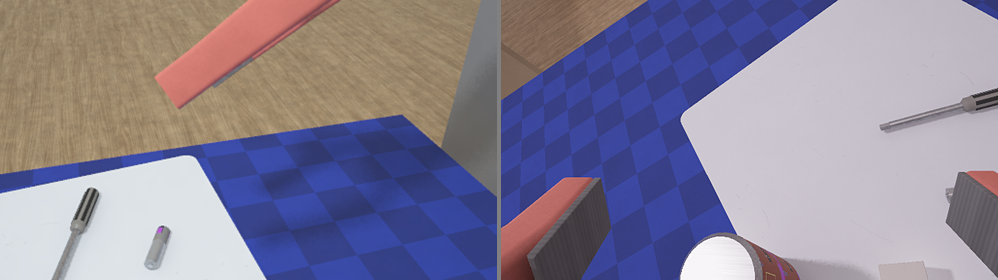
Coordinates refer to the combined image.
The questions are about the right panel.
The lateral offset of the screwdriver from the gripper fingertips is 0.208m right.
The remaining forward travel before the fingers are even with the screwdriver is 0.229m.
